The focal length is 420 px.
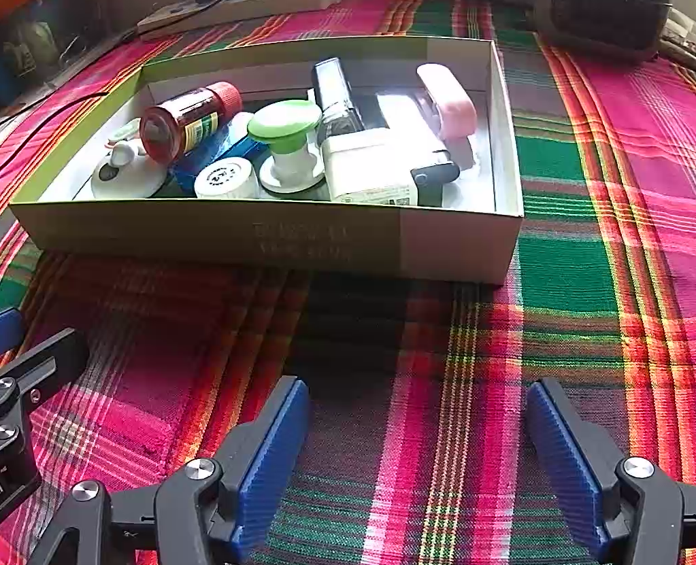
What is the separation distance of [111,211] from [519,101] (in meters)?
0.23

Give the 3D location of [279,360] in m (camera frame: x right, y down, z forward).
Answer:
(-0.023, 0.026, 0.137)

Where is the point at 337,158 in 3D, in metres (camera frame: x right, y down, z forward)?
(-0.005, -0.050, 0.163)

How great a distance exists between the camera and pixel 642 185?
0.548 ft

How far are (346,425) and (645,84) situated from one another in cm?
32.8

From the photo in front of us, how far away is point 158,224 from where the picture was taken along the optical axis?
0.491 ft

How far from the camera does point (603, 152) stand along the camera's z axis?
0.606ft

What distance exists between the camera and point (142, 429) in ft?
0.41

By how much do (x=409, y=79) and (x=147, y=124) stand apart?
15.0 cm

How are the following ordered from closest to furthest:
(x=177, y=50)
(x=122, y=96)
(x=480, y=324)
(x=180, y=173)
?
(x=480, y=324), (x=180, y=173), (x=122, y=96), (x=177, y=50)

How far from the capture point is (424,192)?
17.3cm

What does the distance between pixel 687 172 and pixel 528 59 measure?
154mm

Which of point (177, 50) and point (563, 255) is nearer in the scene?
point (563, 255)

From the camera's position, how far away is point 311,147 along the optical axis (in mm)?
189

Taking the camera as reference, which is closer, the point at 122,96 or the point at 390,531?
the point at 390,531

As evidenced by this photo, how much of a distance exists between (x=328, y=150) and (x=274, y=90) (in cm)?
11.3

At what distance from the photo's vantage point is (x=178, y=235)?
0.502 feet

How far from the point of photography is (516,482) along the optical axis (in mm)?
102

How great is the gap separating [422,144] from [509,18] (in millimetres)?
286

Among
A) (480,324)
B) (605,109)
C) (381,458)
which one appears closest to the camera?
(381,458)

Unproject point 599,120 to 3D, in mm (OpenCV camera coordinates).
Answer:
(148, -99, 205)

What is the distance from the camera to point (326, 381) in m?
0.13

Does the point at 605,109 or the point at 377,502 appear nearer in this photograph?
the point at 377,502
